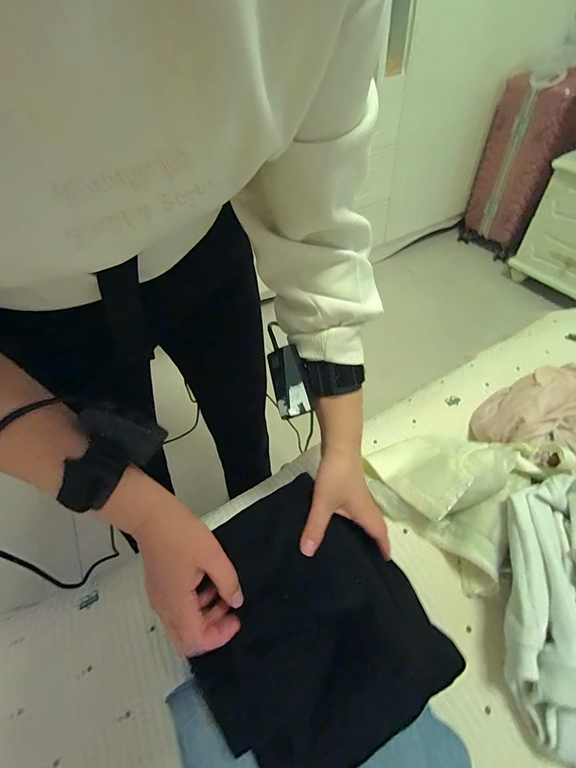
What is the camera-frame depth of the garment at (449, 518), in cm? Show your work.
Edges: (365, 471), (541, 472)
Real size across the view ≈ 22.6 cm
Size in pixels = √((541 - 365)² + (472 - 471)²) = 176 px
Focal length ≈ 360 px
Depth = focal length × real size / size in pixels = 360 × 22.6 / 176 = 46.2 cm
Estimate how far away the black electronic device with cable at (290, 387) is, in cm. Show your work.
Edges: (280, 347), (297, 417)
Real size across the view ≈ 7.0 cm
Size in pixels = √((297 - 280)² + (417 - 347)²) = 72 px
Depth = focal length × real size / size in pixels = 360 × 7.0 / 72 = 35.0 cm
